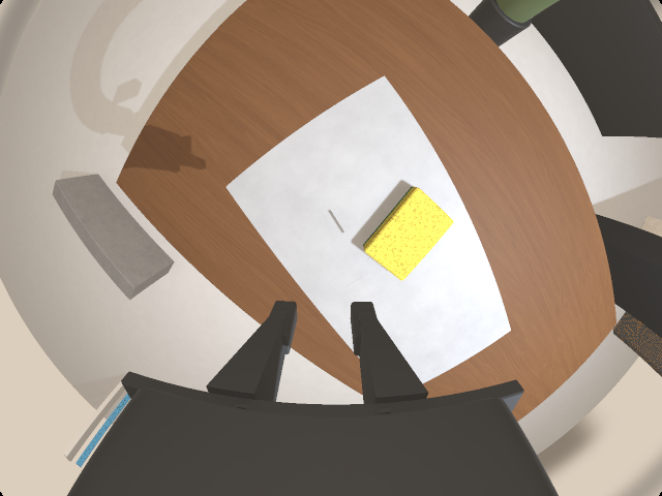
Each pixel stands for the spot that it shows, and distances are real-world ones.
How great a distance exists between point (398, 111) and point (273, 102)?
0.176m

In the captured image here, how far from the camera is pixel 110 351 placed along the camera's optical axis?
5.022 ft

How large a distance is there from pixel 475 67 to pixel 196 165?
461 mm

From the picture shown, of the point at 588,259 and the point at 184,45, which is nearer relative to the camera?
the point at 588,259

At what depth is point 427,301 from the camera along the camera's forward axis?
1.300ft

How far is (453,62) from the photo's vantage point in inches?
11.08

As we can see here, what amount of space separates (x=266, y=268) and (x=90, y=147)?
5.606ft

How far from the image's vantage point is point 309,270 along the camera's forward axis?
388mm

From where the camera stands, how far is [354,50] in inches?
11.29

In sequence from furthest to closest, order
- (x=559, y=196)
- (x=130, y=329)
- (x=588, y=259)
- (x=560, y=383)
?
(x=130, y=329) → (x=560, y=383) → (x=588, y=259) → (x=559, y=196)

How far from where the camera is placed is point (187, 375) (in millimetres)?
1493

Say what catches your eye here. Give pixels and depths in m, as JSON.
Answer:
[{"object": "sponge", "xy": [408, 234], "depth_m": 0.335}]

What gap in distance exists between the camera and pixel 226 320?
1.312 meters

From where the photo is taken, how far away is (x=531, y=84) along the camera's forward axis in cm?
84.7

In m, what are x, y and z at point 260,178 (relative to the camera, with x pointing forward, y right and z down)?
(0.349, -0.102, -0.100)

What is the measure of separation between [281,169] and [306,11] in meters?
0.259

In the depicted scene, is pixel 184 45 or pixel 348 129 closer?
pixel 348 129

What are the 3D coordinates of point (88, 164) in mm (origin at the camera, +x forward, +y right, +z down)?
(1059, -1568, -538)
